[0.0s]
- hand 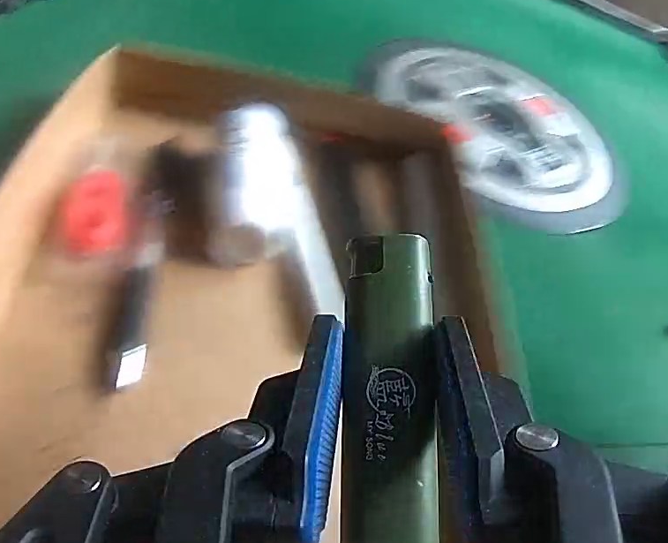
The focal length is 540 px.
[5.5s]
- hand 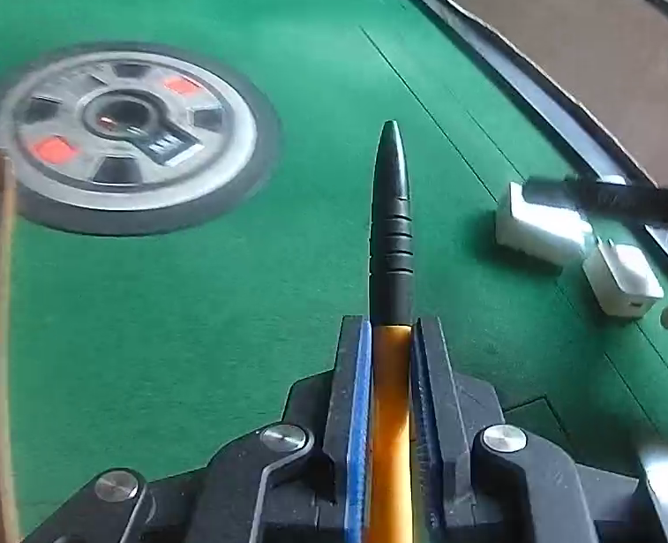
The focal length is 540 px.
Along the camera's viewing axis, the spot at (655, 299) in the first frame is 34 cm out.
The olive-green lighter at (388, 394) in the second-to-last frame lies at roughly 11 cm from the camera.
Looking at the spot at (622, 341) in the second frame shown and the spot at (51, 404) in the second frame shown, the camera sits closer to the spot at (51, 404) in the second frame shown.
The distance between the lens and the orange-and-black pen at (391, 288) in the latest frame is 12 cm.
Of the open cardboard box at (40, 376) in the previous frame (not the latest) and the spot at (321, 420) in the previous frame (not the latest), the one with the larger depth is the open cardboard box at (40, 376) in the previous frame (not the latest).
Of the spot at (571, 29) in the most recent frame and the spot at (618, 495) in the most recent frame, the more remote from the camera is the spot at (571, 29) in the most recent frame.
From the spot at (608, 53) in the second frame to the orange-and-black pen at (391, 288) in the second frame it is 129 cm.
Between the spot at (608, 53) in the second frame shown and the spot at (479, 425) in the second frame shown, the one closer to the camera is the spot at (479, 425) in the second frame shown.
